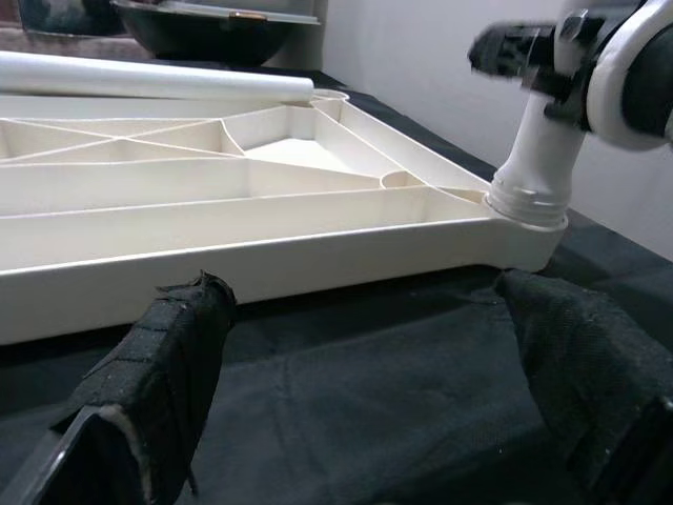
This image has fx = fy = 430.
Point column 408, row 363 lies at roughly 0.209m from the camera.
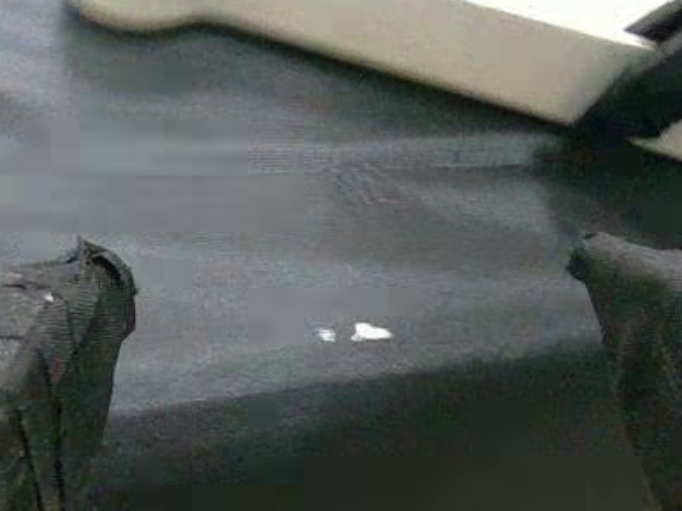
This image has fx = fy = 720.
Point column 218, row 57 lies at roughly 0.228m from the camera.
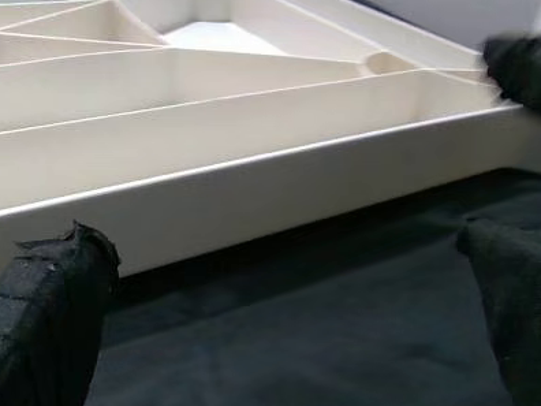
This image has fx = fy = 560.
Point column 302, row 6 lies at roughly 0.402m from the camera.
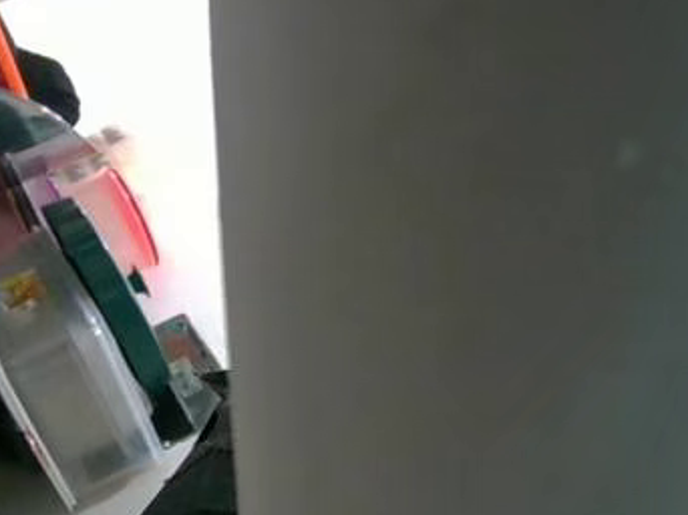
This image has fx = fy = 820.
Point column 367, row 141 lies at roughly 0.046m from the camera.
